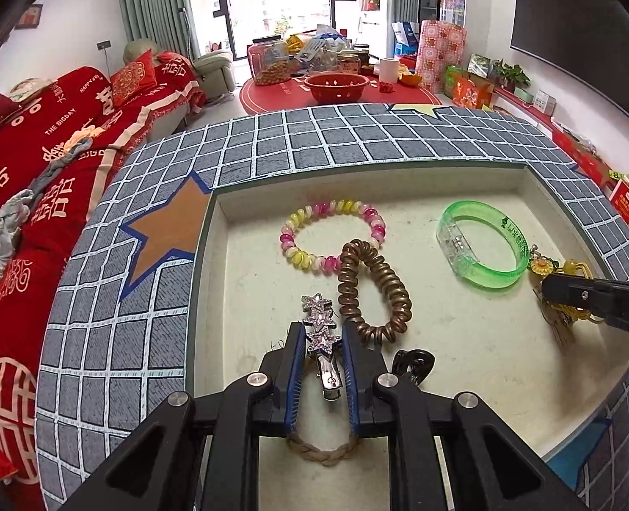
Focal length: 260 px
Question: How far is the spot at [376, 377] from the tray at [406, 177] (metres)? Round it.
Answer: Somewhere around 0.16 m.

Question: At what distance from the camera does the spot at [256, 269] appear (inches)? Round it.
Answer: About 7 in.

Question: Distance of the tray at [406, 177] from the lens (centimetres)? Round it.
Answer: I'd say 19 cm.

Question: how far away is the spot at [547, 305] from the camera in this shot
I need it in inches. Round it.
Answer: Estimated at 5 in.

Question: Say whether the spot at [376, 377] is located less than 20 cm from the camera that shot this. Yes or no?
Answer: Yes

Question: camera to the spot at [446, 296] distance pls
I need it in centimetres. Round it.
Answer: It's about 14 cm away.

